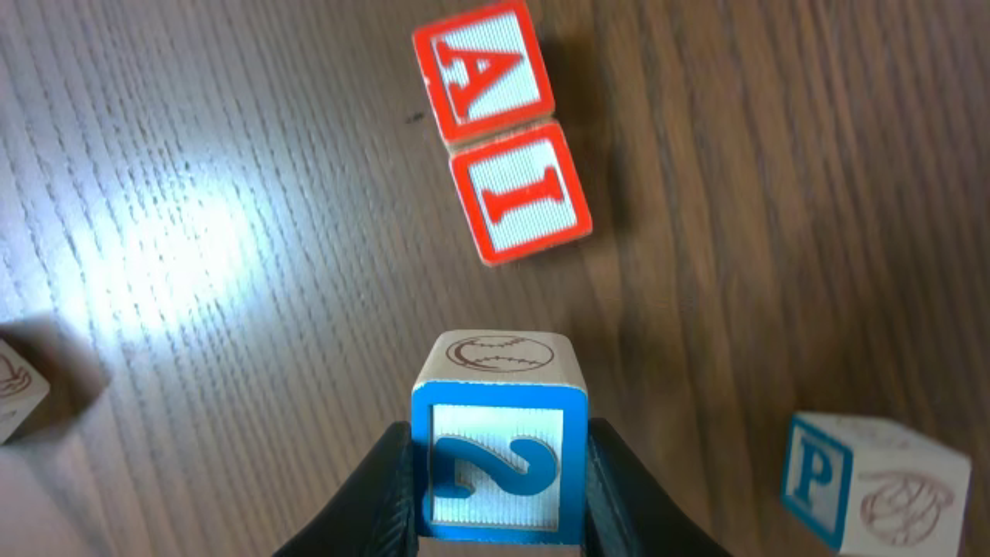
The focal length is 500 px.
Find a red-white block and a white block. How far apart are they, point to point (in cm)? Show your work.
Red-white block: at (520, 194), depth ~ 12.2 cm
White block: at (22, 381), depth ~ 15.5 cm
Difference in the image plane ~ 16.2 cm
Depth difference = 15.5 - 12.2 = 3.3 cm
Straight-line distance = sqrt(difference in the image plane**2 + depth difference**2) = sqrt(16.2**2 + 3.3**2) = 16.5 cm
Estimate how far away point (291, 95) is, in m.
0.152
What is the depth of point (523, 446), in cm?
8.3
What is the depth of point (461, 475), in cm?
8.4
